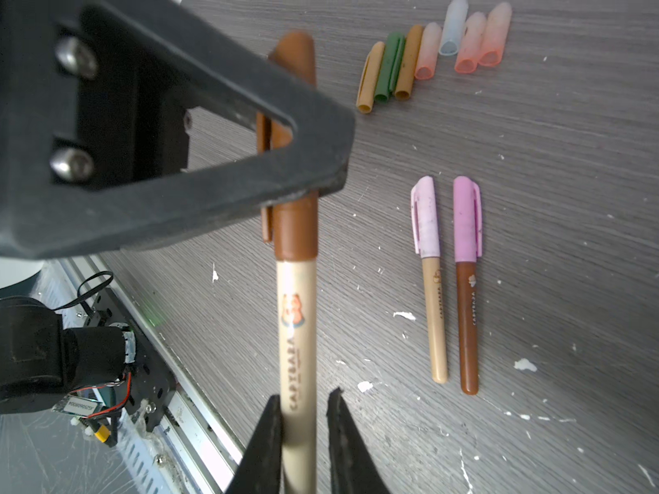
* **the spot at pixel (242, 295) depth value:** 28 cm
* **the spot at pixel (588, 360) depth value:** 17 cm
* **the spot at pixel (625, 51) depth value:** 19 cm
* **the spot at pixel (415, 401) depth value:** 20 cm
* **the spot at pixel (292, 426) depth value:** 8 cm
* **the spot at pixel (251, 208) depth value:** 7 cm
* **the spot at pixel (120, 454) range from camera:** 31 cm
